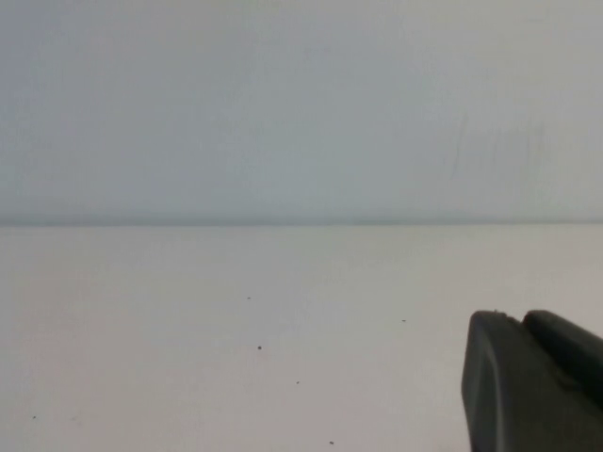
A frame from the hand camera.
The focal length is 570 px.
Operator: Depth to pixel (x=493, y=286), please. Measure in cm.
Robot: Around 56.5 cm.
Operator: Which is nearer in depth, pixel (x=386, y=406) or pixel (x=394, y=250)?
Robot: Pixel (x=386, y=406).
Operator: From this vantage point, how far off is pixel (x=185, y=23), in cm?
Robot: Around 63.8 cm.
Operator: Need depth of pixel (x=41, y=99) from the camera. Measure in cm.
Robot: Around 67.3 cm.
